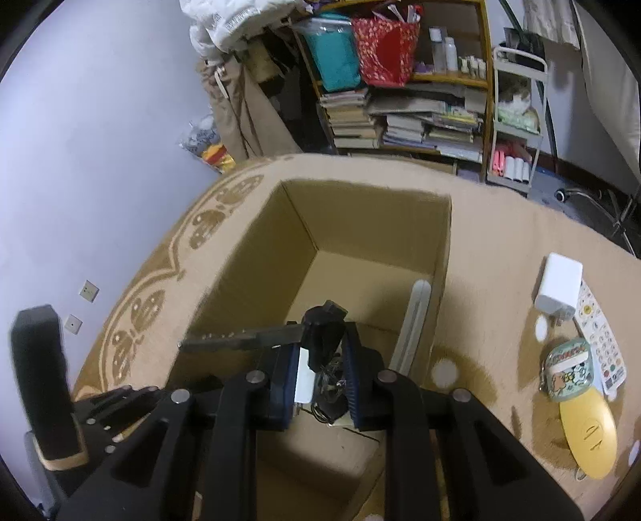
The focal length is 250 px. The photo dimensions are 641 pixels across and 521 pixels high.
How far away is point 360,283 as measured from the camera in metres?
0.252

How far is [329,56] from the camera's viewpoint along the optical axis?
62.7 centimetres

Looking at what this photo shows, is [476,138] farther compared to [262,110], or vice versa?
[262,110]

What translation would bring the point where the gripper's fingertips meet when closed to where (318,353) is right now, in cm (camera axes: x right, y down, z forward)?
(-0.1, 0.9, -0.7)

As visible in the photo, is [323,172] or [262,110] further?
[262,110]

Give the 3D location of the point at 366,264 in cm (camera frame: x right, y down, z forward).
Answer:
(5.0, -0.2, 26.2)

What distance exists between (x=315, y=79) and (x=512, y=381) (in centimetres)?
106.1

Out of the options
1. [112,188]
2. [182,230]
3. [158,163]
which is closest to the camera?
[182,230]

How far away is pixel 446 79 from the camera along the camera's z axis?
576 mm

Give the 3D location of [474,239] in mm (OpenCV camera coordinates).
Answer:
(181, -31, 247)

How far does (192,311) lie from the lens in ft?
0.990

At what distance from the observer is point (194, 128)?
942 millimetres

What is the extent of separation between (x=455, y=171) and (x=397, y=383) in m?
1.042

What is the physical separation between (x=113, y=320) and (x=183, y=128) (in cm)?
99.5

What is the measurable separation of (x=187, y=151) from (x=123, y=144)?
1.139ft

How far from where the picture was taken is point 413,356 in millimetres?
158

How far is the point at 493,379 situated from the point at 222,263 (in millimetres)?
359

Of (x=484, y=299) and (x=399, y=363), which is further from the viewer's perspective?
(x=484, y=299)

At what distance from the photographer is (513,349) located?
0.172 m

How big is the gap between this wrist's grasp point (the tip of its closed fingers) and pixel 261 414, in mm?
67

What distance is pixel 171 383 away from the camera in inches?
5.47

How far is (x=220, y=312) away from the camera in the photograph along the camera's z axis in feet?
0.570

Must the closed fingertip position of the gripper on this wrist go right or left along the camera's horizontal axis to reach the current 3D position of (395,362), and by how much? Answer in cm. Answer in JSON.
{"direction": "right", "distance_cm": 5.3}

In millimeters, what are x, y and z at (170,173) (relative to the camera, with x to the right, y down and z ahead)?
(-724, -451, 987)

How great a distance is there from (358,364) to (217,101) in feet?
3.711

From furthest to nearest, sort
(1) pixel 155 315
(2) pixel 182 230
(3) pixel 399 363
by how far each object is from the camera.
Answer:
1. (2) pixel 182 230
2. (1) pixel 155 315
3. (3) pixel 399 363

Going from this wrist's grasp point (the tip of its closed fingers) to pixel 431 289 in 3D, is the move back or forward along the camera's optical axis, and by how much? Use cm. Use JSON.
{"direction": "forward", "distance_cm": 4.4}
